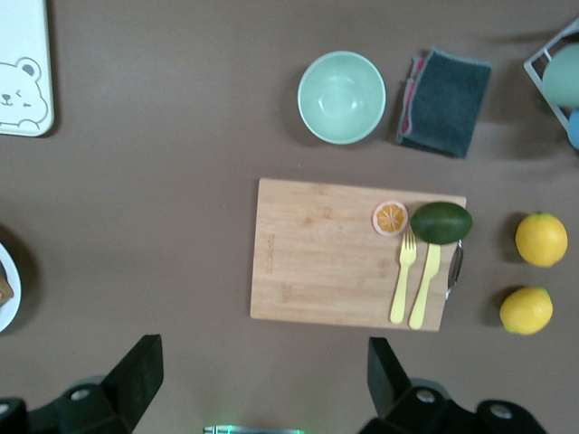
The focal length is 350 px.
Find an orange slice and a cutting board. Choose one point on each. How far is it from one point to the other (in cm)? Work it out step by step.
Orange slice: at (391, 214), depth ≈ 55.1 cm
Cutting board: at (327, 270), depth ≈ 57.6 cm
Difference across the image ≈ 13.5 cm
Depth difference = 57.6 - 55.1 = 2.5 cm
Distance = sqrt(difference across the image^2 + depth difference^2) = sqrt(13.5^2 + 2.5^2) = 13.7 cm
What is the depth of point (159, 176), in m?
0.550
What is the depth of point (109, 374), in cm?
11.7
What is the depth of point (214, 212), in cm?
56.4
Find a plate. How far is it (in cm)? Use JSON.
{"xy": [9, 309], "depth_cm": 56.8}
